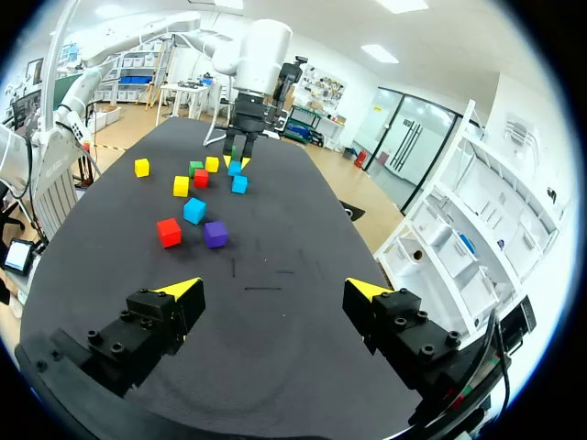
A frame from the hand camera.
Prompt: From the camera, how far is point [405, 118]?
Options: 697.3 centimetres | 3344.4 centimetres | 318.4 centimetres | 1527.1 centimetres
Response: 318.4 centimetres

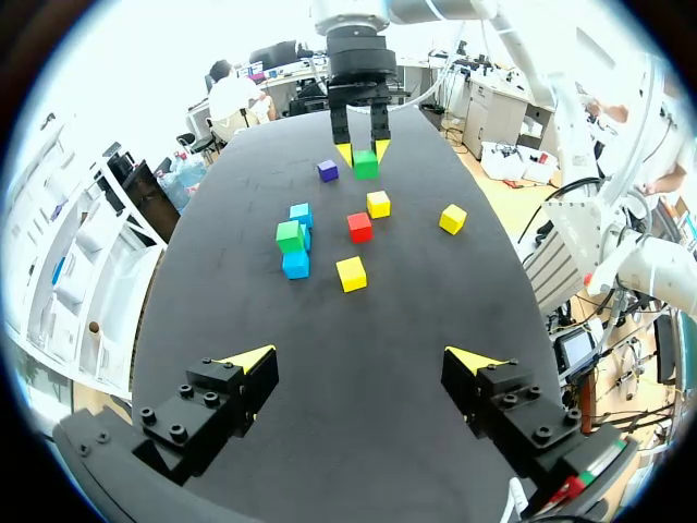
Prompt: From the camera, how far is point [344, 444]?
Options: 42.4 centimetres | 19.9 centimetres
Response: 19.9 centimetres

